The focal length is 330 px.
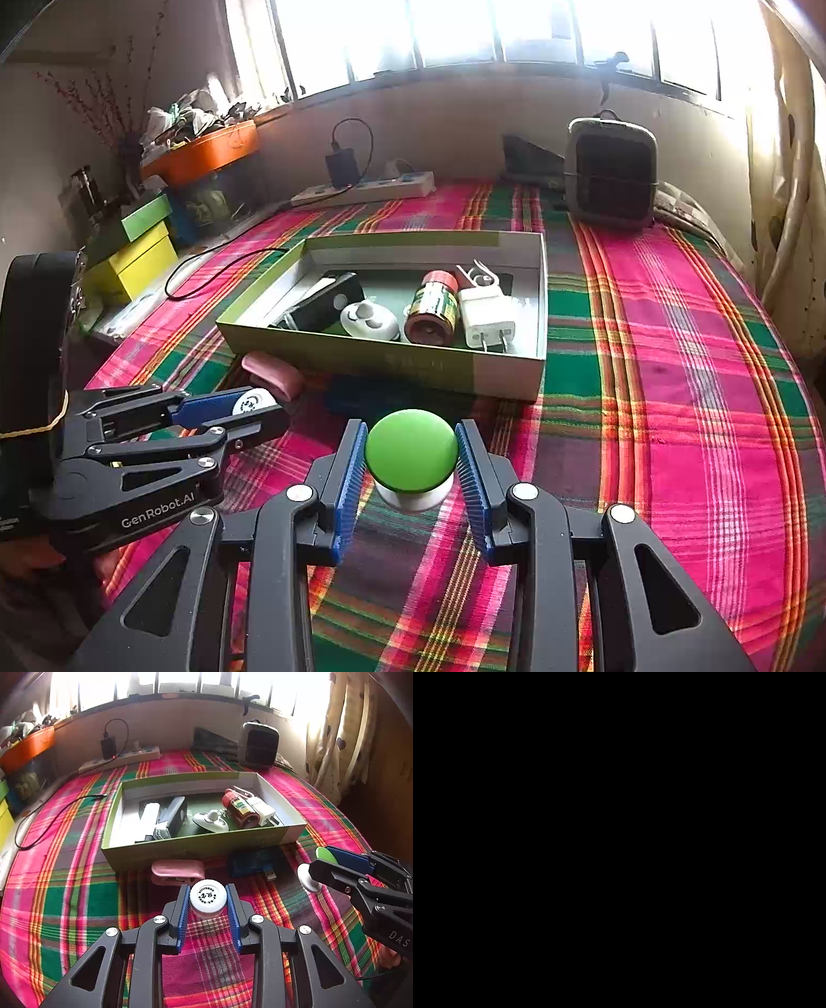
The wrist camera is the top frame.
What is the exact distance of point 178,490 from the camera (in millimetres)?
84

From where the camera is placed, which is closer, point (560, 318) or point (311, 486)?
point (311, 486)

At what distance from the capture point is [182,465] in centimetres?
9.5

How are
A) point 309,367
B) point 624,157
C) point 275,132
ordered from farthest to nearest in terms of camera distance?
point 275,132
point 624,157
point 309,367

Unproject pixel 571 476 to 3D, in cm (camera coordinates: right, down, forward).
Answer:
(7.9, 6.9, 14.0)

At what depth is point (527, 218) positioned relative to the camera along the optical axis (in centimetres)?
37.7

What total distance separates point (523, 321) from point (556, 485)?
123mm

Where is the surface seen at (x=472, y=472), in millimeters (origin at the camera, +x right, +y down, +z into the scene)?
(17, 39, 89)

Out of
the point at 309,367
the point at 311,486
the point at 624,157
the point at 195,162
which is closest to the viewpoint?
the point at 311,486

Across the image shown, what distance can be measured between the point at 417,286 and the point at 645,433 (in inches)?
8.26

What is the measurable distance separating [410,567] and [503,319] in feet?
0.502

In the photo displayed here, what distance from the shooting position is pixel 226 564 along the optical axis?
5.8 centimetres

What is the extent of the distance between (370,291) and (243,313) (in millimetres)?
116

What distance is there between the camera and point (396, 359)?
0.188 meters

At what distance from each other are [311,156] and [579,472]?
2.314 feet

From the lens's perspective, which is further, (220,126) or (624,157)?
(220,126)

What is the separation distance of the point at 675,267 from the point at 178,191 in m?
0.840

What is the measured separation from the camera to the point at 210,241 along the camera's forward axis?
56.2 cm

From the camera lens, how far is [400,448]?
0.362 ft

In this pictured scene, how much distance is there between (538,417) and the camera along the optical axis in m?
0.171

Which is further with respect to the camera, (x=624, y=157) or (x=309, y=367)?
(x=624, y=157)

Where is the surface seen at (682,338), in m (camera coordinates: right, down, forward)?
(0.207, -0.001, 0.191)

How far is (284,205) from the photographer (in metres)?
0.596
